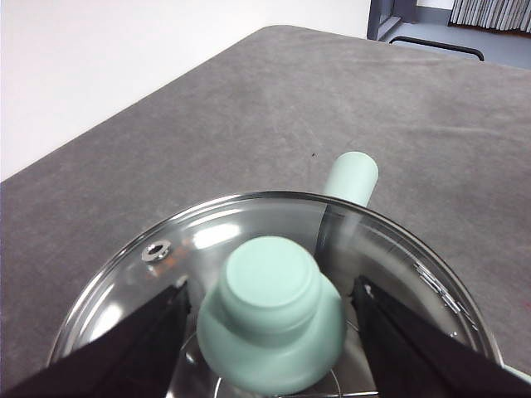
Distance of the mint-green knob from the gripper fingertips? My estimate: 0.019 m.
